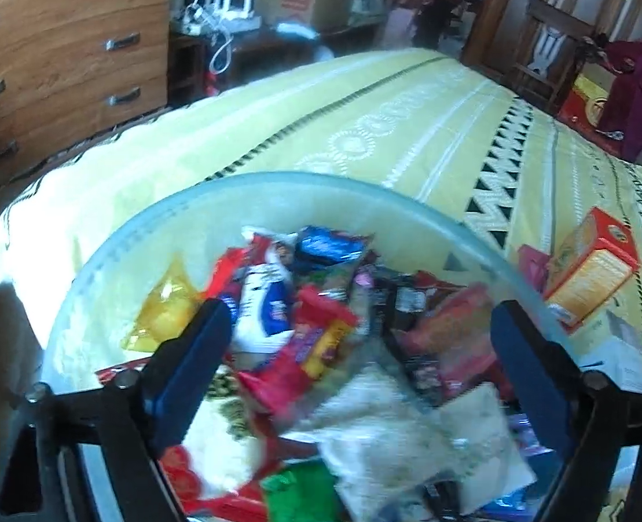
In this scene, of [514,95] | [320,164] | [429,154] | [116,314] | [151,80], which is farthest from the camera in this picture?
[514,95]

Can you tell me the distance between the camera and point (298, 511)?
0.148m

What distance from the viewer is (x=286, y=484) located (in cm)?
15.6

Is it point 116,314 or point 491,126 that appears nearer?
point 116,314

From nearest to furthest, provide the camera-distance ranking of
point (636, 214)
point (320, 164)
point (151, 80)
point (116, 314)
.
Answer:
point (116, 314) → point (320, 164) → point (636, 214) → point (151, 80)

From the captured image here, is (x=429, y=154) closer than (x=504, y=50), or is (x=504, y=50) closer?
(x=429, y=154)

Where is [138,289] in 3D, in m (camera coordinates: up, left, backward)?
(-0.021, 0.113, -0.201)

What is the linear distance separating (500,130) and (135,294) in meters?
0.882

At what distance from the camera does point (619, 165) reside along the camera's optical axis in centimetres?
91.8

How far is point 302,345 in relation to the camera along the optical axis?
7.76 inches

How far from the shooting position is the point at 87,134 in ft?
2.817

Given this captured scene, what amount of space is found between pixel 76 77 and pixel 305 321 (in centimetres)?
98.1

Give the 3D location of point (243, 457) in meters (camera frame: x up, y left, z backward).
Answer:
(-0.095, 0.039, -0.150)

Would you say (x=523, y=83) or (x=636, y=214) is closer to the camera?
(x=636, y=214)

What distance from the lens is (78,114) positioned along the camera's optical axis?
789mm

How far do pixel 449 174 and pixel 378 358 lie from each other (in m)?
0.463

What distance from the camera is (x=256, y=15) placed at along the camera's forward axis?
4.178 feet

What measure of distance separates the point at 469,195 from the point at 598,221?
0.247 metres

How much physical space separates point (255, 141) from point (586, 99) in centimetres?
167.1

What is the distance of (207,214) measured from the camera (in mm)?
247

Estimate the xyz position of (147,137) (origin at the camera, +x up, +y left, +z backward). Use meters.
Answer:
(0.166, 0.251, -0.444)

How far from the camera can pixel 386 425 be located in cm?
16.5

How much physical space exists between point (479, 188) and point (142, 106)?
1.020 metres
